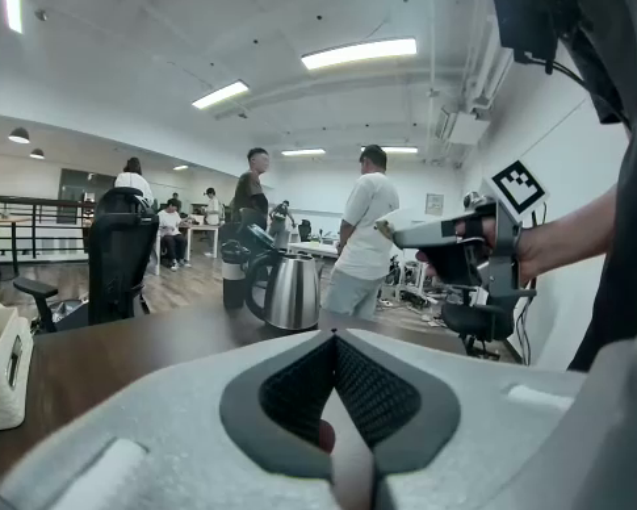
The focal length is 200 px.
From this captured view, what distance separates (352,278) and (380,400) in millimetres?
1061

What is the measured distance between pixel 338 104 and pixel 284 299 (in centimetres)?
403.5

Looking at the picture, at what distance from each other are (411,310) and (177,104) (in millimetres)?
5966

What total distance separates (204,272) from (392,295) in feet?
11.20

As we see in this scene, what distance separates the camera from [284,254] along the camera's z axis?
0.55 metres

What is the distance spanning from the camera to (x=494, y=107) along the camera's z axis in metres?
1.88

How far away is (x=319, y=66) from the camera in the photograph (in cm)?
167.0

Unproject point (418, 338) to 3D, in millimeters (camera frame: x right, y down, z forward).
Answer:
(286, 251, 522)

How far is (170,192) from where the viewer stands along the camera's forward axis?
411.5 centimetres

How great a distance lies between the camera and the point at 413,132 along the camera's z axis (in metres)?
3.55

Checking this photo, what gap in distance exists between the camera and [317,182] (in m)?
5.40

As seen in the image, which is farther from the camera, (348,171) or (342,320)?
(348,171)

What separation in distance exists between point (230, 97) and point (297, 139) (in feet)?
6.94

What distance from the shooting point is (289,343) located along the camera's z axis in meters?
0.10

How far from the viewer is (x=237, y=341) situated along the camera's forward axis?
0.46m

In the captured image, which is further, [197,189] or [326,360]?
[197,189]

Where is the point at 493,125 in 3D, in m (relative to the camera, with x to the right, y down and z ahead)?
(2.770, -2.022, 2.063)

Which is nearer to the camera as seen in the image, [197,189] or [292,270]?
[292,270]

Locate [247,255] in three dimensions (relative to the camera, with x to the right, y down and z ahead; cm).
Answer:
(-22.2, 0.4, 61.2)

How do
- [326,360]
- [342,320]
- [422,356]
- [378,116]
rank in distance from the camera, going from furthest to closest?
1. [378,116]
2. [342,320]
3. [326,360]
4. [422,356]

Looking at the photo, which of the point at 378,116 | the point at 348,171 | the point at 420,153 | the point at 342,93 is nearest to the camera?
the point at 342,93

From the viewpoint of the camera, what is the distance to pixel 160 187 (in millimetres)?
3904

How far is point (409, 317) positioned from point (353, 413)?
289.8 centimetres
